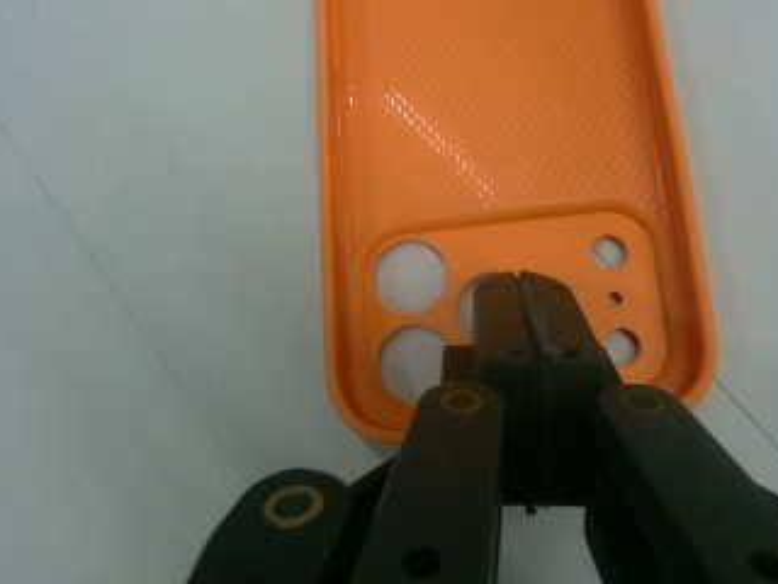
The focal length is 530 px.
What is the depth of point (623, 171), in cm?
11.6
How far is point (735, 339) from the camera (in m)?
0.110
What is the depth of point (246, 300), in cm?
12.2
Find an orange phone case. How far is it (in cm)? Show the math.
Position in the image: (502, 142)
Opposite edges: (320, 221), (695, 206)
Size in the image = √((695 − 320)² + (221 − 206)²) = 375 px
Physical size ≈ 8.1 cm
Depth = focal length × physical size / size in the image = 530 × 8.1 / 375 = 11.4 cm
